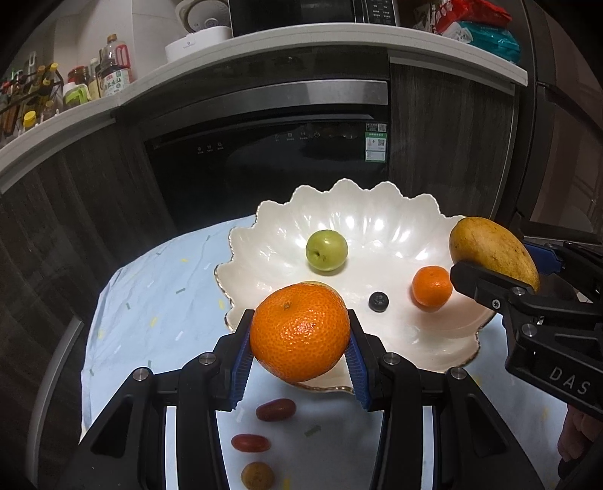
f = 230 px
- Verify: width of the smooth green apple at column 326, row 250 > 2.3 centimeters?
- yes
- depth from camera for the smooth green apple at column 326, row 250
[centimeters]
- The smooth green apple at column 326, row 250 sits about 24.9 centimeters away.
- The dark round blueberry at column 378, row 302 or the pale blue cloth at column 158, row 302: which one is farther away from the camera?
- My answer is the pale blue cloth.
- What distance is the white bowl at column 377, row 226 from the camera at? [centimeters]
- About 30.7 centimeters from the camera.
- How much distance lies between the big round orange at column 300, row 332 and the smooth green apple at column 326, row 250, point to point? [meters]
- Somewhere around 0.170 meters.
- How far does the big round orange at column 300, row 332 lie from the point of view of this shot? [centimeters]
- Close to 8.5 centimeters.
